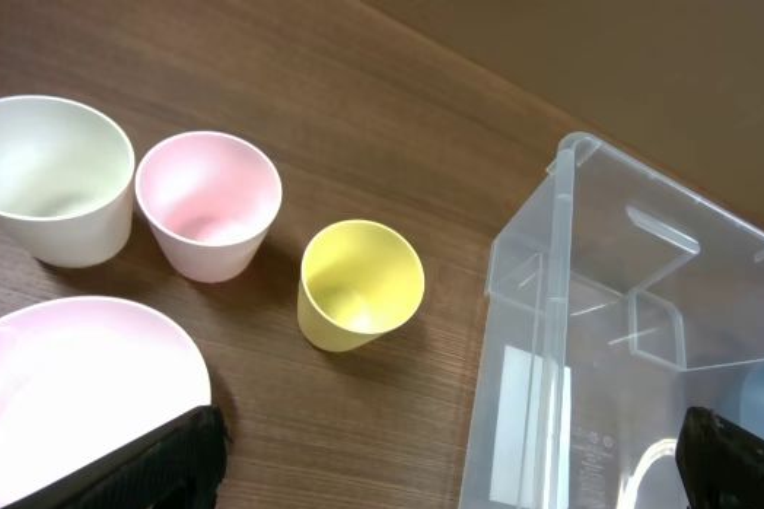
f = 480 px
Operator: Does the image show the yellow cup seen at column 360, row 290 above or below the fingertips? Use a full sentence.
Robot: The yellow cup seen at column 360, row 290 appears above the fingertips in the image.
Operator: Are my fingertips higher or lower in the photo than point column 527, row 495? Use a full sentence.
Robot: The fingertips are higher in the photo.
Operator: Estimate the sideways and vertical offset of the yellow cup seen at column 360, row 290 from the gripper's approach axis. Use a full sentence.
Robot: To center the yellow cup seen at column 360, row 290 on the tool axis, the gripper moves 7.2 centimetres left and 10.6 centimetres down.
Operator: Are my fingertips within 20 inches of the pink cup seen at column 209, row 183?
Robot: Yes
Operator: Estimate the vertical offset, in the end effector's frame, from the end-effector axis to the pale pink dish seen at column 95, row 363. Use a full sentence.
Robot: The up/down offset of the pale pink dish seen at column 95, row 363 from the tool axis, in the gripper frame, is 10.2 centimetres down.
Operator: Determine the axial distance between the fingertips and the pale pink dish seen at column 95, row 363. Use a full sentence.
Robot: Ignoring sideways offset, the pale pink dish seen at column 95, row 363 is ahead of the fingertips along the gripper's pointing direction by 15.0 centimetres.
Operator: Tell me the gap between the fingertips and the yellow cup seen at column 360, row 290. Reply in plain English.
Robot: Straight-line range from the fingertips to the yellow cup seen at column 360, row 290: 27.7 centimetres.
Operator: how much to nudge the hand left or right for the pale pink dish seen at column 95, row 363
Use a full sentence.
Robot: The arm's lateral step to align the jaws with the pale pink dish seen at column 95, row 363 is 21.1 centimetres left.
